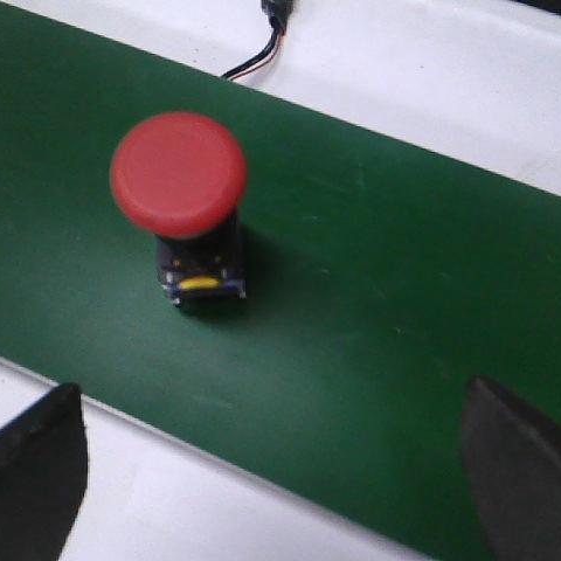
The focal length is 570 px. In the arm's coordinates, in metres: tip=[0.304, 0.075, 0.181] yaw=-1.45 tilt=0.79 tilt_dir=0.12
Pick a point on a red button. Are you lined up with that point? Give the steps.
Red button: pixel (179, 164)
Where the gripper would land if lowered straight down: (286, 472)
Error right in the picture: about -0.027 m
Error up in the picture: about 0.074 m
Picture right, in the arm's axes = (cos(yaw), sin(yaw)) = (cos(-1.45), sin(-1.45)) = (0.121, -0.993)
Picture up, in the arm's axes = (-sin(yaw), cos(yaw)) = (0.993, 0.121)
Move = error right * picture right + error up * picture up = -0.027 * (0.121, -0.993) + 0.074 * (0.993, 0.121) = (0.070, 0.036) m
Target = tip + move = (0.304, 0.075) + (0.070, 0.036) = (0.374, 0.111) m
Length of the move = sqrt(0.070^2 + 0.036^2) = 0.079 m
Lined up (within 0.02 m)? 0.079 >= 0.02, so no
